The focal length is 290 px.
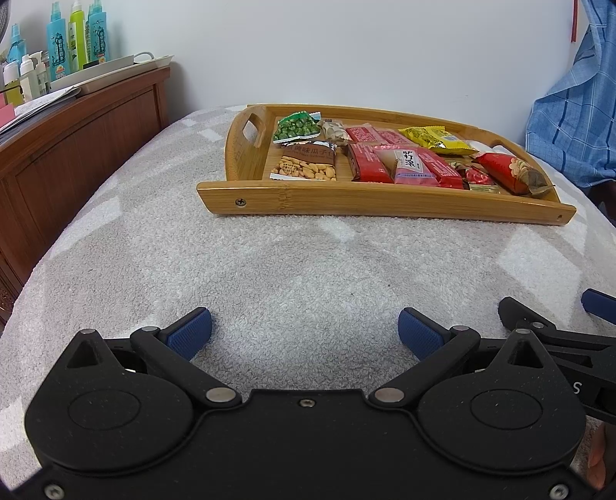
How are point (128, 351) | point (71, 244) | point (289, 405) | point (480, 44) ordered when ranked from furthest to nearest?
point (480, 44)
point (71, 244)
point (128, 351)
point (289, 405)

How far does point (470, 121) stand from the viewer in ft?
1.921

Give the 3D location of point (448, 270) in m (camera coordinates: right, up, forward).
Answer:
(0.096, -0.019, 0.177)

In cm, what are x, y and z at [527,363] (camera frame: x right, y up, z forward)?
(7.5, -4.1, 6.9)

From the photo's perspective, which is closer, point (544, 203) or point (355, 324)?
point (355, 324)

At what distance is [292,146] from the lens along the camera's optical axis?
250mm

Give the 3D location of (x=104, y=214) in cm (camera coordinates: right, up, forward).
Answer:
(-20.1, 2.8, 23.3)

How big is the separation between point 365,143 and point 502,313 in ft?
0.725

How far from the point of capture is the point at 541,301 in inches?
6.17

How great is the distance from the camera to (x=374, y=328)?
14.6cm

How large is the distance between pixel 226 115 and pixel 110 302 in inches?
15.50

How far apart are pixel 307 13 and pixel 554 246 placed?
0.587 meters

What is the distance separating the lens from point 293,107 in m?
0.378

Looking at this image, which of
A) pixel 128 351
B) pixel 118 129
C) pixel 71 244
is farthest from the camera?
pixel 118 129

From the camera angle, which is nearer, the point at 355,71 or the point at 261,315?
the point at 261,315

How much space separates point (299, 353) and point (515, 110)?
0.798 m

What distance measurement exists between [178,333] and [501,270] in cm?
21.1

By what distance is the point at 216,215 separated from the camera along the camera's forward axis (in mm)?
215

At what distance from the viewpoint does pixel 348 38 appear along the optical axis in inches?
19.11

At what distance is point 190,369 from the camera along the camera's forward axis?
0.069 metres

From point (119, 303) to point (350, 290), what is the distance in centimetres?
14.7

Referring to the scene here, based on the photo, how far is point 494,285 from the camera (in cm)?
16.8
